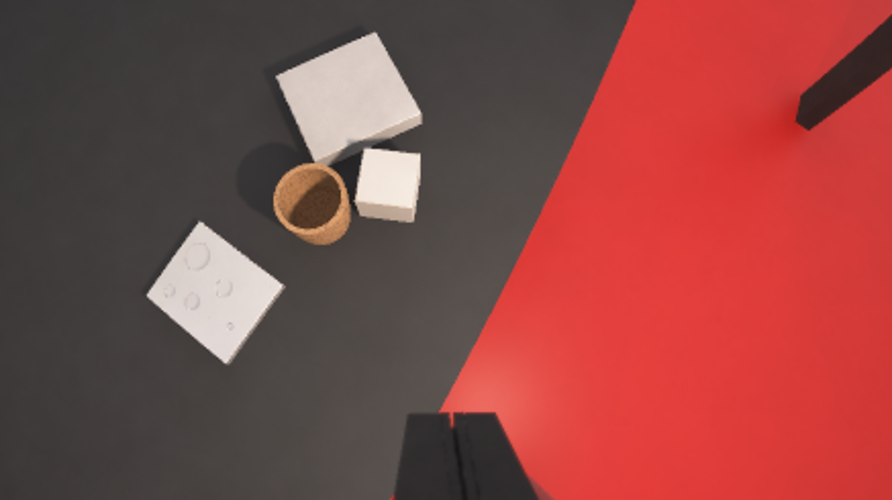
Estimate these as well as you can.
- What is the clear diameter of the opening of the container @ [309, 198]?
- About 0.046 m
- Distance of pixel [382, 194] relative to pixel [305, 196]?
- About 0.074 m
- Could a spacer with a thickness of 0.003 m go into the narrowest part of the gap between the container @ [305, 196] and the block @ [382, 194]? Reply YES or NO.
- YES
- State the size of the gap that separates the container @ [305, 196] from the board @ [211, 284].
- About 0.037 m
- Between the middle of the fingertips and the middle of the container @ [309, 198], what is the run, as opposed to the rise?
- About 0.159 m
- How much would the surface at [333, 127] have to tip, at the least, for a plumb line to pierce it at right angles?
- About 0°
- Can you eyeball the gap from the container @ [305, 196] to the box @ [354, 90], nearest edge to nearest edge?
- About 0.014 m
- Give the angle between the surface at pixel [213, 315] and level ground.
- About 0°
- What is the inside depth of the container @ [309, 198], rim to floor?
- About 0.044 m
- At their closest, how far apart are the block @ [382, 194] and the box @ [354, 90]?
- About 0.015 m
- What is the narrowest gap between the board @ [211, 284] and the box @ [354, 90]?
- About 0.090 m
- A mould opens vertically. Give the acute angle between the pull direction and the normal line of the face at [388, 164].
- About 0°
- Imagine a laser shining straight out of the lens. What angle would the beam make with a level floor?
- About 77°
